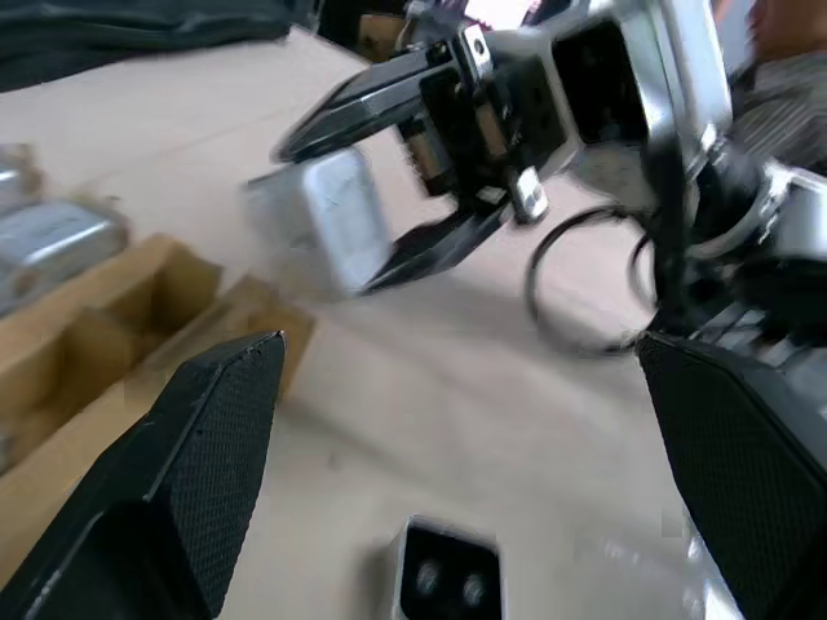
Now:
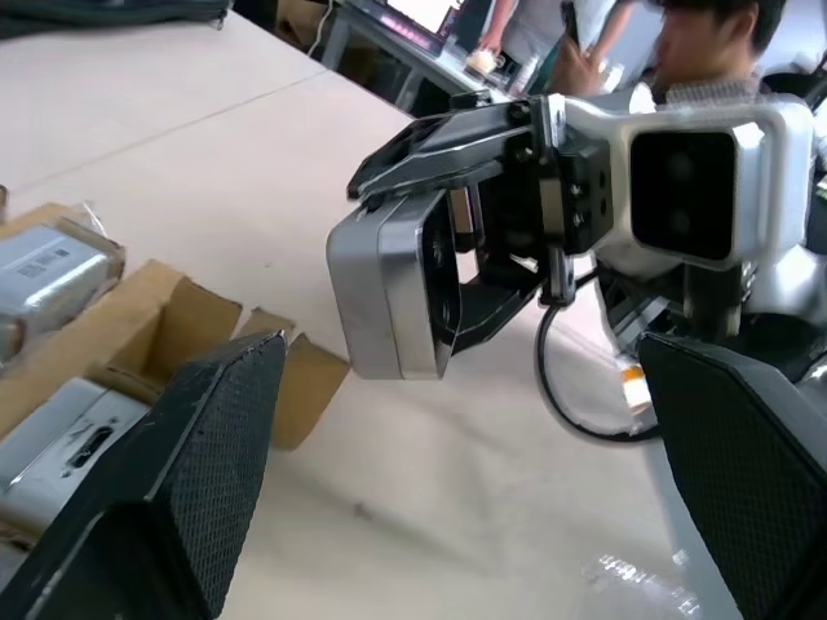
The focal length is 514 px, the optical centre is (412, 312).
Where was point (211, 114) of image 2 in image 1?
[260, 118]
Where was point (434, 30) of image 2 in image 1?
hidden
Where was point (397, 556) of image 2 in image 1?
[363, 504]
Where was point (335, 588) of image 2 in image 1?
[293, 523]
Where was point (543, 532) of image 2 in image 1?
[531, 502]
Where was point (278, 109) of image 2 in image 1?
hidden
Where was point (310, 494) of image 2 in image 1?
[287, 441]
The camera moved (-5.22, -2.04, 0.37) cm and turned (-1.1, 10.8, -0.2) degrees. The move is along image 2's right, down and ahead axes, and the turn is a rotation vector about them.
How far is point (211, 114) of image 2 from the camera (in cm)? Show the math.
In image 1: (260, 118)
Lens distortion: small
Corrected for the turn = (260, 118) rotated by (1.1, -10.8, 0.2) degrees = (146, 90)
Shift in x = 146 - 211 = -65 px
Pixels from centre = 146 - 412 = -266 px
Depth = (focal length * move right - pixels from centre * move ahead) / shift = (514 * (-5.22) - (-266) * 0.37) / (-65) = (-2683.08 - (-98.42)) / (-65) = -2584.66 / (-65) = 39.8 cm
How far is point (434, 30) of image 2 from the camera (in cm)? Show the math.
In image 1: hidden, so can't triangulate
Estimated depth ~ 134.2 cm
